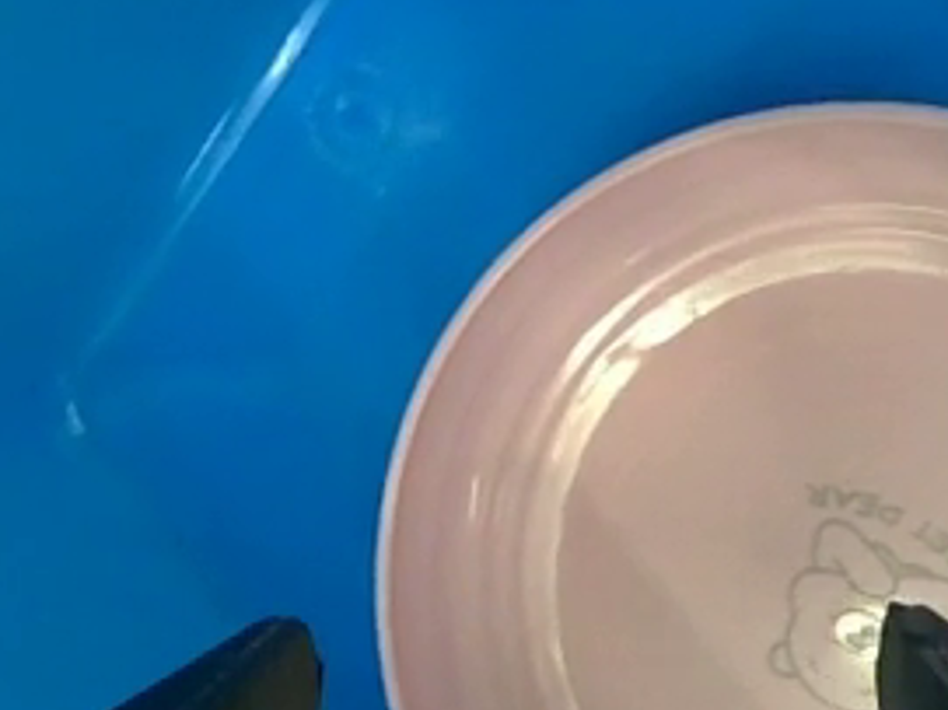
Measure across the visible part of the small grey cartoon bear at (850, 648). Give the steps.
True size ≈ 3.0 cm
Edge pixels: (822, 698), (900, 561)
Size in pixels = √((900 - 822)² + (698 - 561)²) = 158 px
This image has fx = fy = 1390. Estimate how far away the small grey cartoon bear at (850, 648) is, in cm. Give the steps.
Distance = focal length × true size / size in pixels = 1390 × 3.0 / 158 = 26.4 cm
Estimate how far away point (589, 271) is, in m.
0.258
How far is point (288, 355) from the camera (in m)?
0.330
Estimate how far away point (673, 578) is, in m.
0.268
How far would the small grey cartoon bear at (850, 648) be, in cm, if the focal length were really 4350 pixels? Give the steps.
Distance = focal length × true size / size in pixels = 4350 × 3.0 / 158 = 82.6 cm
